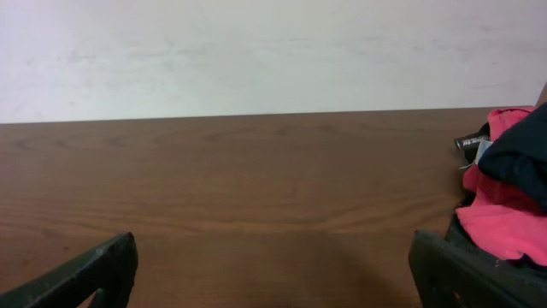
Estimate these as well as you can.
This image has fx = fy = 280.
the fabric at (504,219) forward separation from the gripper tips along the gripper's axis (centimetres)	15.6
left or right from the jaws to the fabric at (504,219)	right
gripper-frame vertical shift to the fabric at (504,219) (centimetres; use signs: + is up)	-10.7
